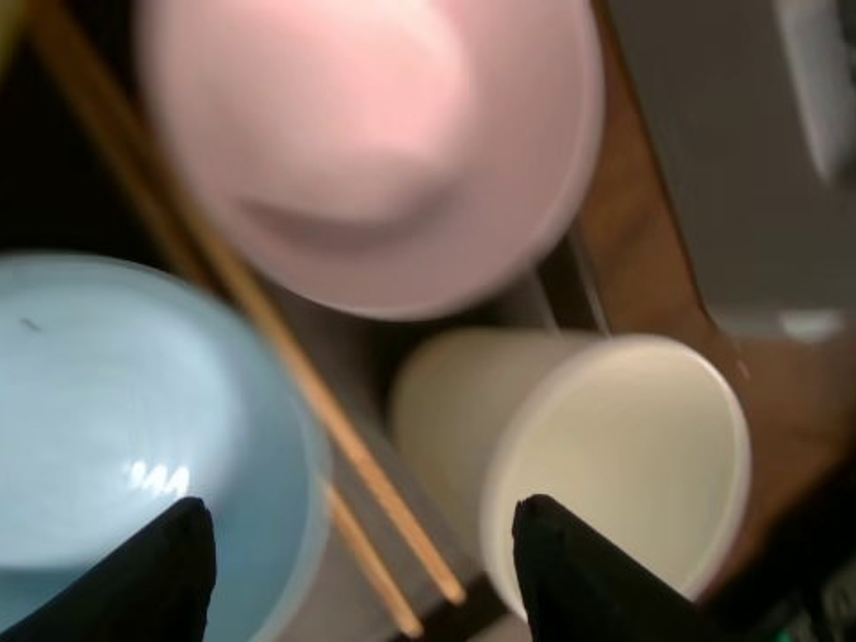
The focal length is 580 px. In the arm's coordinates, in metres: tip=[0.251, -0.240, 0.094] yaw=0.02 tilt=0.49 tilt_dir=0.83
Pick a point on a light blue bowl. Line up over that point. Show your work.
Light blue bowl: at (36, 393)
Where the gripper would land: (261, 409)
Error right in the image: about -0.062 m
Error up in the image: about 0.004 m
Image right, in the arm's axes = (cos(yaw), sin(yaw)) = (cos(0.02), sin(0.02)) = (1.000, 0.020)
Image up, in the arm's axes = (-sin(yaw), cos(yaw)) = (-0.020, 1.000)
Move = error right * image right + error up * image up = -0.062 * (1.000, 0.020) + 0.004 * (-0.020, 1.000) = (-0.062, 0.003) m
Target = tip + move = (0.251, -0.240) + (-0.062, 0.003) = (0.189, -0.237) m
Length of the move = sqrt((-0.062)^2 + 0.003^2) = 0.062 m
Lined up already (within 0.02 m)? 0.062 >= 0.02, so no
